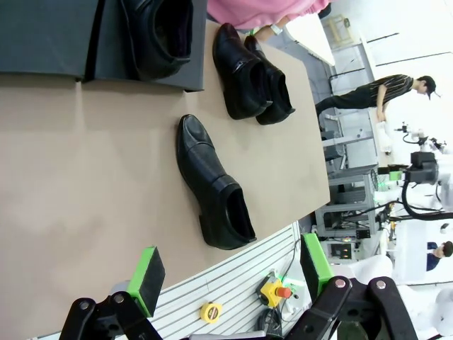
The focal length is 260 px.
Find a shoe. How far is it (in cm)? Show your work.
Position in the image: (227, 229)
Endpoints: (187, 114), (235, 248)
Apparent size = sqrt((235 - 187)**2 + (248 - 114)**2) = 142 px
Actual size ~ 26.9 cm
Distance = focal length * actual size / apparent size = 260 * 26.9 / 142 = 49.3 cm
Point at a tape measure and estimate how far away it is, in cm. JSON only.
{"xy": [209, 313], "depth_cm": 64.7}
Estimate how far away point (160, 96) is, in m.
0.475
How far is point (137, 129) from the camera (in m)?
0.433
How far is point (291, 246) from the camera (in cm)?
99.6
